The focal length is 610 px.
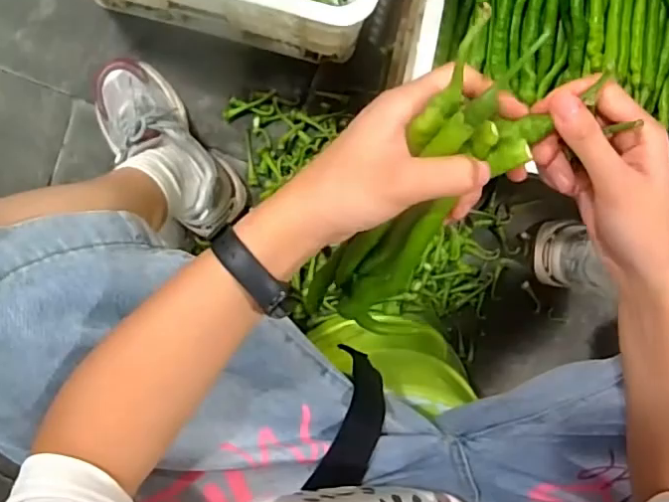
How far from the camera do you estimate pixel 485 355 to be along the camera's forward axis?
835 mm

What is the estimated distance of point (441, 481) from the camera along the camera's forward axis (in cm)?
43.9

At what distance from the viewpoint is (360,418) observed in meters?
0.451

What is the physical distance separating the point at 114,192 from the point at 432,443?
348mm

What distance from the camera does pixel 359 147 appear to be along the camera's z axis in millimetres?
302

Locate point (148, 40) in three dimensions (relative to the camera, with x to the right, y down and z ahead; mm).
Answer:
(-255, -276, 756)

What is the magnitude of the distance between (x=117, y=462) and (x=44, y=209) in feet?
0.608

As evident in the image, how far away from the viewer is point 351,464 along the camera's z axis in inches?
16.97

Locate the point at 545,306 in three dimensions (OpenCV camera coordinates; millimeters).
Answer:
(293, 81, 817)

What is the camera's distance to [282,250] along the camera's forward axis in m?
0.318

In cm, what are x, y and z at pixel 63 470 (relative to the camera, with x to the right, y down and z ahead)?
(-15.1, 12.0, 29.6)

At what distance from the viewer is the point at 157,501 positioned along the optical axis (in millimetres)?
401

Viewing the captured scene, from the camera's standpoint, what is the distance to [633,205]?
0.286m

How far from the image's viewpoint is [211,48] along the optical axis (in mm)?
754

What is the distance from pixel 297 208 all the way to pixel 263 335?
0.167m

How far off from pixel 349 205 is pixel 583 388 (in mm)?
309
